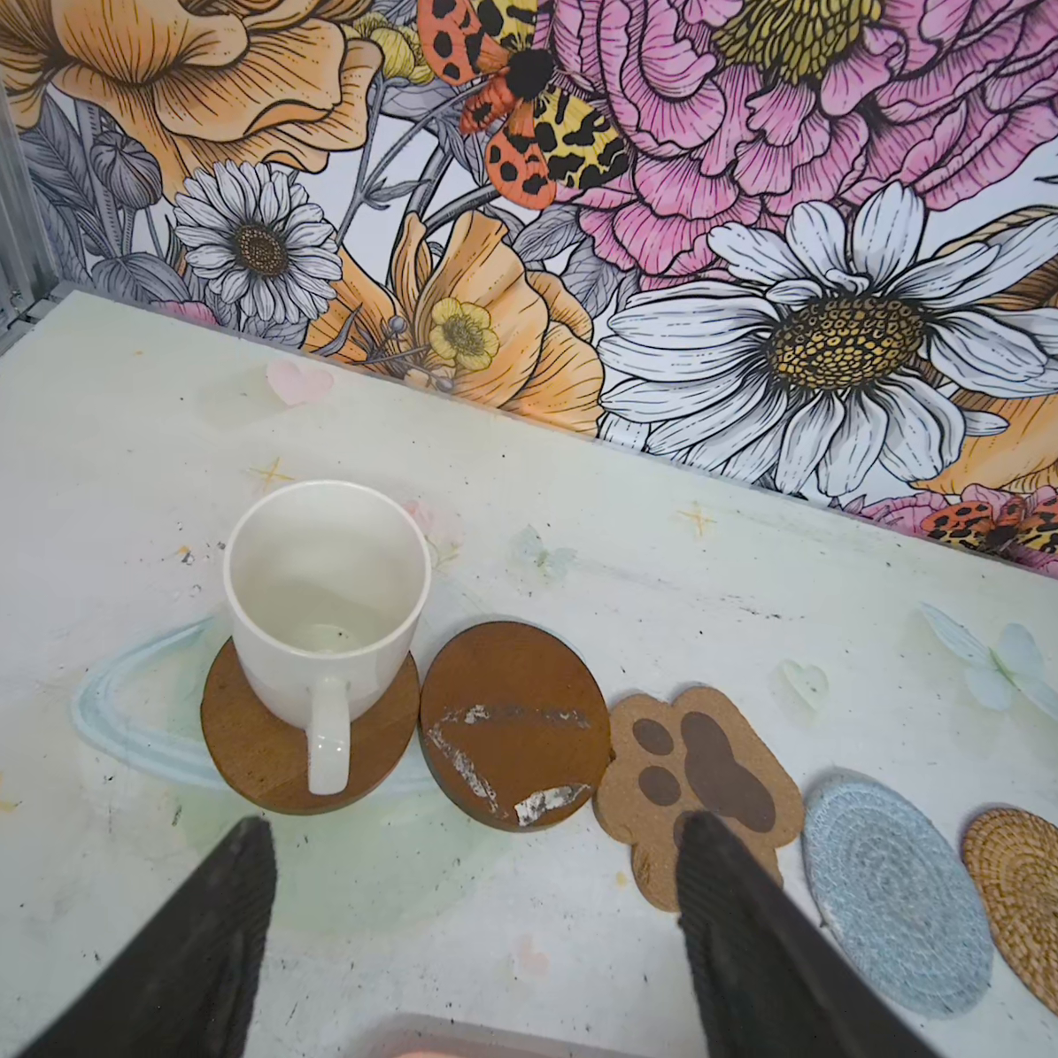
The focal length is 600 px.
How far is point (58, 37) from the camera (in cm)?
38.4
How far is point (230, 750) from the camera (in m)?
0.286
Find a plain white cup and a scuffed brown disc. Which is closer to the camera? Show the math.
Plain white cup: at (327, 559), depth ≈ 29.3 cm
Scuffed brown disc: at (510, 706), depth ≈ 33.3 cm
Compare the depths: 29.3 < 33.3
Closer to the camera: plain white cup
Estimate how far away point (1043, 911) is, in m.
0.341
